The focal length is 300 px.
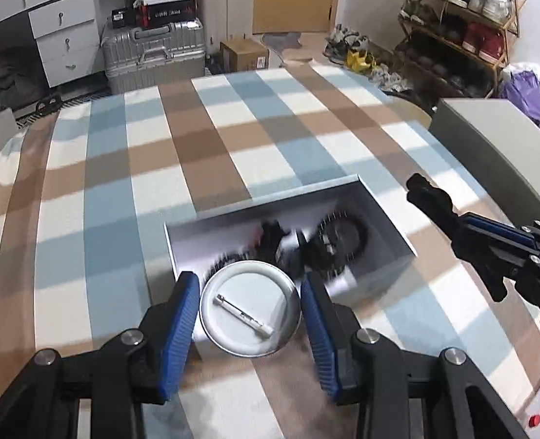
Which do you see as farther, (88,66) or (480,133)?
(88,66)

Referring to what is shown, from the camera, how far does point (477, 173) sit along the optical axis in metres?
0.420

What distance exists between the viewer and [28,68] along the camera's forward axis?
1.115 meters

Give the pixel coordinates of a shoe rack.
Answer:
(459, 10)

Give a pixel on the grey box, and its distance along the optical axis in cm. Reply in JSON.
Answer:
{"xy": [391, 279], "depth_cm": 24.0}

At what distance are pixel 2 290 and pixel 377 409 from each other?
13.76 inches

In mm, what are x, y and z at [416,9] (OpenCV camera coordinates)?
(811, -1099, 1172)

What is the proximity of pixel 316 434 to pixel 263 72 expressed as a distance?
577 mm

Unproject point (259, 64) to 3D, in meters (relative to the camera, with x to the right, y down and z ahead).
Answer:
(-0.043, -0.745, 1.316)

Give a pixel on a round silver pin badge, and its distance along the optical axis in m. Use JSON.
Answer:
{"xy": [250, 315], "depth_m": 0.118}

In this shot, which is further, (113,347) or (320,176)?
(320,176)

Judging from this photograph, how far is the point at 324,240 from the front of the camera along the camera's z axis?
0.812 feet

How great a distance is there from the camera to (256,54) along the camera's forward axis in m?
1.271

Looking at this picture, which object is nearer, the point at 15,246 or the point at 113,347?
the point at 113,347

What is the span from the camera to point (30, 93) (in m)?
1.154

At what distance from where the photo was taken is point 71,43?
1.056 m

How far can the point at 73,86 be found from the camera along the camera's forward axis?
4.156 ft

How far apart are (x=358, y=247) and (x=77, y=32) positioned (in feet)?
5.148

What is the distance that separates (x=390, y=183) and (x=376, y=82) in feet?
4.154

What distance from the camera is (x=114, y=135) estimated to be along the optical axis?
38.7cm
